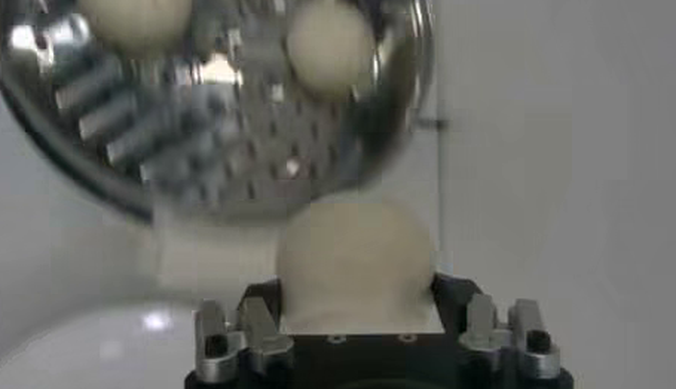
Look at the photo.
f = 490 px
Distance of the steel steamer at <8, 88> from the lens? In centimetres, please.
Roughly 24.8 cm
Tell me the distance from the viewpoint to the surface at <231, 129>. In centimetres, please.
Roughly 36.8 cm
dist the surface at <86, 5> to the surface at <510, 282>? In centimetres, please.
Roughly 46.6 cm
Distance of the surface at <617, 88> from the lens? In centimetres, please.
Roughly 43.7 cm
quick q: the surface at <61, 106> under 50 cm from the cam? Return a boolean.
True
Going by depth from the camera, is the surface at <510, 282> the nearer one relative to the surface at <335, 183>? Return a boolean.
False
Depth reading at the surface at <132, 60>? In centimetres, please.
Roughly 34.1 cm
Is the camera more than 73 cm away from the surface at <86, 5>? Return a boolean.
False
